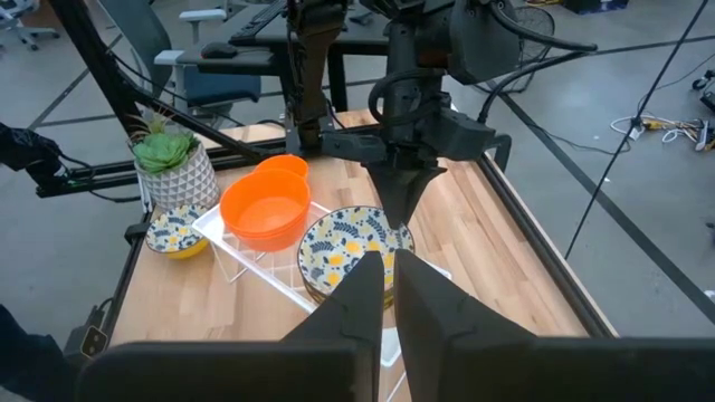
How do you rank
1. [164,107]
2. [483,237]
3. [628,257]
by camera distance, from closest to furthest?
[483,237] < [164,107] < [628,257]

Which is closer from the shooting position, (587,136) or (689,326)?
(689,326)

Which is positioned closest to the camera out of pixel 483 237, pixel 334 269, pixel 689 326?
pixel 334 269

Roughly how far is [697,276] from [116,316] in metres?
2.104

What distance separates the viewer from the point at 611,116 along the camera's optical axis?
8.020ft

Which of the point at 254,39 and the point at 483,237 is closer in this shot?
the point at 483,237

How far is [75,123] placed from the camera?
2.806 m

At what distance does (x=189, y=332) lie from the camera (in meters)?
0.570

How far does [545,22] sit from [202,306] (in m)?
2.901

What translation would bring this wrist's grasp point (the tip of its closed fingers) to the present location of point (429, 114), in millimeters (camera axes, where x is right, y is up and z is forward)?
(61, 103, 234)

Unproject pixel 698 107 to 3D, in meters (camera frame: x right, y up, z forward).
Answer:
(2.339, 0.648, 2.437)

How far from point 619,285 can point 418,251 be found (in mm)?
1382

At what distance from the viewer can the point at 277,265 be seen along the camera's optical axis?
0.603 meters

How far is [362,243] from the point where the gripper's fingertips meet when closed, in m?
0.323

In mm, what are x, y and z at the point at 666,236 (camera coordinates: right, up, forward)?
(1491, -157, 1711)

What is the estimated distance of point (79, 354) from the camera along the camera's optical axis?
50.5 centimetres

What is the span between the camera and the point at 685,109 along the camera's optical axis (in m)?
2.437

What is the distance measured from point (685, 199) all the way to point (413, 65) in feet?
7.450

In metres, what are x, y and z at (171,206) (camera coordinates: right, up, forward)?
(-0.364, -0.005, 0.721)

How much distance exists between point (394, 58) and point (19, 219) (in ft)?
8.569

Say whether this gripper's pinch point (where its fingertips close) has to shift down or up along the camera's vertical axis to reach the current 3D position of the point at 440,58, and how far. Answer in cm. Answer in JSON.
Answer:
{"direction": "up", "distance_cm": 14.1}

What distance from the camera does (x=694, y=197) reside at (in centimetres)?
187.1

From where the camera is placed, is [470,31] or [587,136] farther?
[587,136]

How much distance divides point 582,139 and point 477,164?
6.292 feet

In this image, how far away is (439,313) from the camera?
69mm

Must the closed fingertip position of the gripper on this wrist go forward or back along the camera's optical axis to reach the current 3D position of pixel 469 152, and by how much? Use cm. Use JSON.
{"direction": "forward", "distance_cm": 22.7}

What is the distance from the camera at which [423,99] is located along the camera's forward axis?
0.344 m
